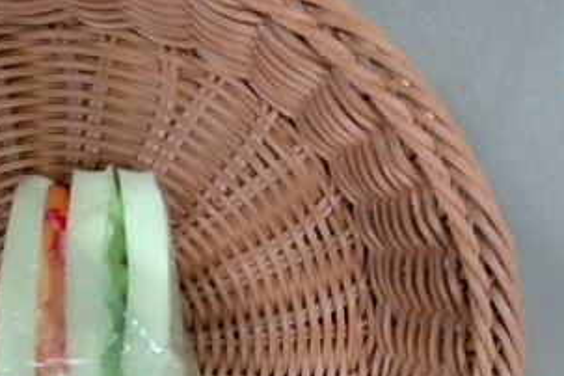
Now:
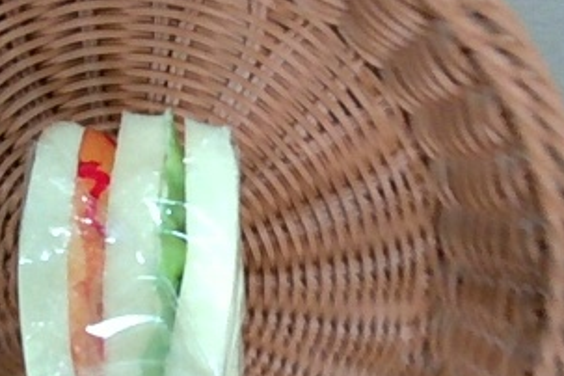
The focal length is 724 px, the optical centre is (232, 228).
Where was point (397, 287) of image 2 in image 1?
[333, 335]
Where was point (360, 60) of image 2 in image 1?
[273, 112]
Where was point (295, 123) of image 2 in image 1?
[214, 178]
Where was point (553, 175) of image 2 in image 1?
[465, 214]
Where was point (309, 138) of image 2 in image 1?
[230, 192]
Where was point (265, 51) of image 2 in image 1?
[178, 109]
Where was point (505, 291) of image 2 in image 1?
[436, 330]
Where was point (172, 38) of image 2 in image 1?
[85, 101]
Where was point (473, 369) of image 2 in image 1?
out of view
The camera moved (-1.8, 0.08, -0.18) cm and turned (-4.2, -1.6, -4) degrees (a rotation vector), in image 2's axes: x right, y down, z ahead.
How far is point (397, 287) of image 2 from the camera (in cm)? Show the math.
In image 1: (333, 335)
Lens distortion: small
With the camera's turn undone = (333, 335) rotated by (4.2, 1.6, 4) degrees = (347, 289)
Parallax in x = 347 - 397 = -50 px
Pixels from centre = 347 - 232 = 115 px
Depth = (focal length · move right - pixels from centre · move ahead) / parallax = (724 · (-1.8) - 115 · (-0.18)) / (-50) = (-1303.2 - (-20.7)) / (-50) = -1282.5 / (-50) = 25.6 cm
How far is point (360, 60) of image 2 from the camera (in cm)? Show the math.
In image 1: (273, 112)
Lens distortion: small
With the camera's turn undone = (273, 112) rotated by (4.2, 1.6, 4) degrees = (304, 60)
Parallax in x = 304 - 360 = -56 px
Pixels from centre = 304 - 232 = 72 px
Depth = (focal length · move right - pixels from centre · move ahead) / parallax = (724 · (-1.8) - 72 · (-0.18)) / (-56) = (-1303.2 - (-12.96)) / (-56) = -1290.24 / (-56) = 23.0 cm
